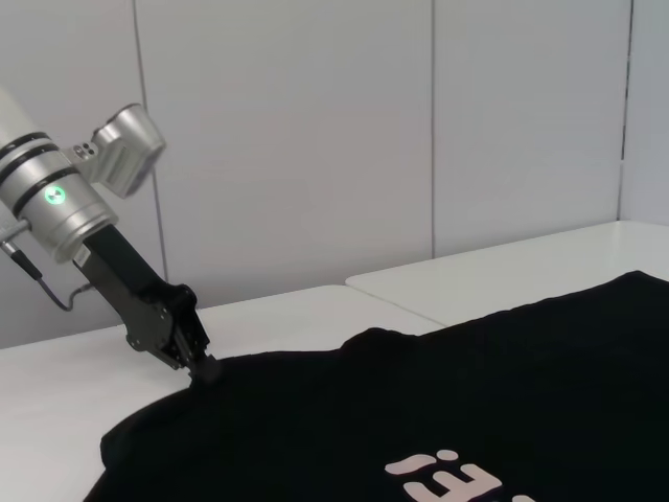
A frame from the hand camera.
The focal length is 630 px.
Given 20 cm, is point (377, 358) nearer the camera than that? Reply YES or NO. NO.
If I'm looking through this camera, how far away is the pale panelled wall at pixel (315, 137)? Looks like 84.0 cm.
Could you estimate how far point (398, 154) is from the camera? Maybe 90.5 cm.
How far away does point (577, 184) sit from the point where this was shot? 108.5 cm or so.
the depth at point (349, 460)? Estimated at 40.6 cm.
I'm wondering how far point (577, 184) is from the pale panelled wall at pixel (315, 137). It comes to 50.2 cm.
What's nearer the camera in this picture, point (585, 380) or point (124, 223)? The closer one is point (585, 380).
